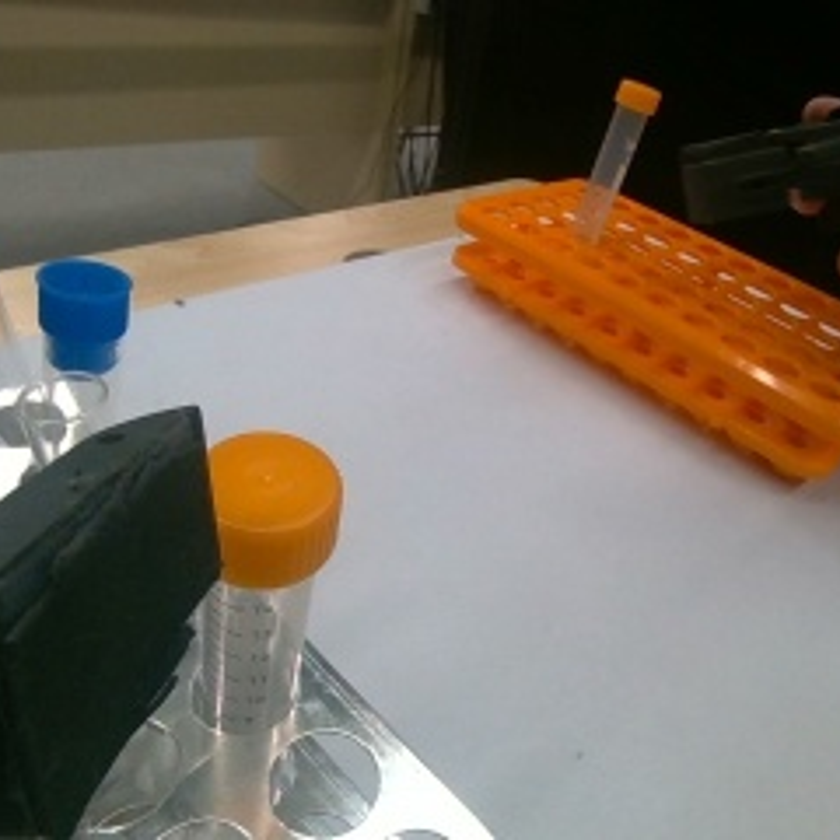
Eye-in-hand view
Give the true size of the blue cap near x=82, y=285 along its longest axis.
-> 2 cm
please estimate depth for the orange rack
Options: 59 cm | 35 cm
-> 35 cm
Compute the depth of the wide orange screw cap near x=274, y=477 in camera coordinates.
Options: 18 cm | 7 cm | 11 cm
-> 11 cm
